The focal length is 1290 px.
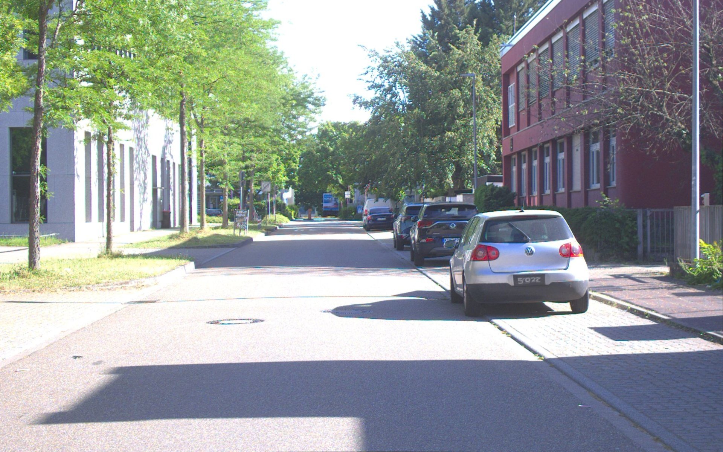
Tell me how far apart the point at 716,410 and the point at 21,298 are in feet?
47.8

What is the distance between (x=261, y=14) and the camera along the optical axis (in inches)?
2251

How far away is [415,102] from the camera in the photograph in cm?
7681

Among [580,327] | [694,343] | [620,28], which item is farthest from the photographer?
[620,28]

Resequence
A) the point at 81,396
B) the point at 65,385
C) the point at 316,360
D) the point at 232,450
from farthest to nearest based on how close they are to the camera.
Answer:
1. the point at 316,360
2. the point at 65,385
3. the point at 81,396
4. the point at 232,450

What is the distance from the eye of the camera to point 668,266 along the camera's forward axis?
94.2 feet

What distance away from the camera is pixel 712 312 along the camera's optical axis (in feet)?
56.2

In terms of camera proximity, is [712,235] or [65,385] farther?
[712,235]

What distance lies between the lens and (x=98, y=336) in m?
15.9

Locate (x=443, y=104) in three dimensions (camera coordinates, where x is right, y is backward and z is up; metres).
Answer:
(4.69, -71.78, 6.46)

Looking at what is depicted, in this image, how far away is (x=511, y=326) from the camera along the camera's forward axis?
16.6m

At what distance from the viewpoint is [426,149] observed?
243 feet

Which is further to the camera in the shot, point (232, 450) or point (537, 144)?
point (537, 144)

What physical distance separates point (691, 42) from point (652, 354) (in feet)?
75.6

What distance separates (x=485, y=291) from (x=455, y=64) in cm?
5671

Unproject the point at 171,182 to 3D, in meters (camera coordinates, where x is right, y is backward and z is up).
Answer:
(-11.15, -76.78, 2.27)

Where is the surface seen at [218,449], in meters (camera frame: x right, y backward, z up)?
(-0.90, -8.22, -1.45)

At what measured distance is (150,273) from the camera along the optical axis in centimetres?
2625

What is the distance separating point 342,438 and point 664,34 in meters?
28.2

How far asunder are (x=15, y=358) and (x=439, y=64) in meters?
61.4

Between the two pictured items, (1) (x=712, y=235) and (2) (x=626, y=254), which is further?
(2) (x=626, y=254)

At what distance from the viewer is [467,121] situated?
72736mm

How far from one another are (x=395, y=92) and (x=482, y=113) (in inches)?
208
